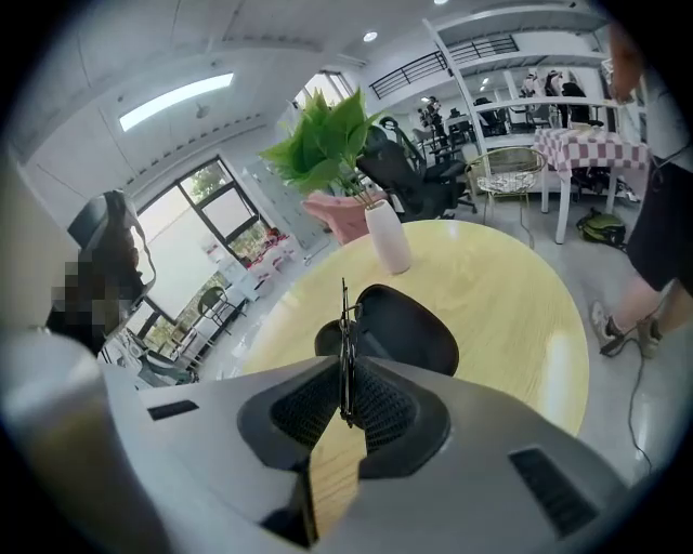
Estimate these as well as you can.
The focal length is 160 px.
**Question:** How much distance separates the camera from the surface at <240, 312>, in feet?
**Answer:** 8.1 feet.

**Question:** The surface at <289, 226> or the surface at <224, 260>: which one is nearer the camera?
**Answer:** The surface at <224, 260>.

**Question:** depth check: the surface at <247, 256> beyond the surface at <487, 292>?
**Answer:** Yes.

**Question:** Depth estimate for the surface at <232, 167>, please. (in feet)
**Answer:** 7.6 feet.

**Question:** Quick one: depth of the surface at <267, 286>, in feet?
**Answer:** 8.4 feet.

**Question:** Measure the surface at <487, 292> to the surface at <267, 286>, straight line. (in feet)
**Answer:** 9.3 feet.

